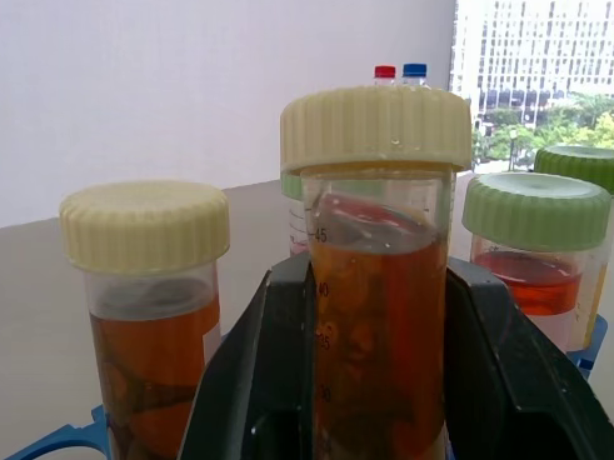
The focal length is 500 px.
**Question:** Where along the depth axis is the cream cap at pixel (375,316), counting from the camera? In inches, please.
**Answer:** 3.2 in

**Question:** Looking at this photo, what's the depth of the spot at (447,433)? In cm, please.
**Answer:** 8.5 cm

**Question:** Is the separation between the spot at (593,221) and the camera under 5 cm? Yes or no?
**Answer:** no

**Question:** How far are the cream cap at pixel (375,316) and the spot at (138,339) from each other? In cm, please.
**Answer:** 7.1 cm

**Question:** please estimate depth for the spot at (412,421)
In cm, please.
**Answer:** 8.2 cm

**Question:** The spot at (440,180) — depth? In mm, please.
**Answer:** 83 mm

